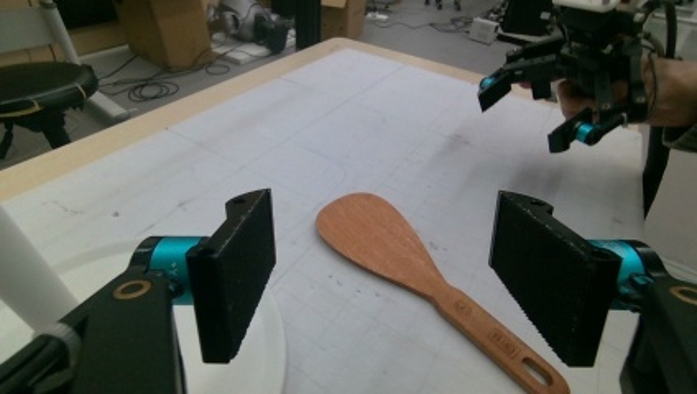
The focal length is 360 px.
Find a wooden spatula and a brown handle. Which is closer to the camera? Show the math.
Wooden spatula: pixel (364, 227), depth ≈ 31.4 cm
Brown handle: pixel (526, 366), depth ≈ 23.2 cm
Depths: 23.2 < 31.4
Closer: brown handle
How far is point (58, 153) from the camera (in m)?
0.382
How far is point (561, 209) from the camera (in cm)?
36.1
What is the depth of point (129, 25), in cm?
209.7
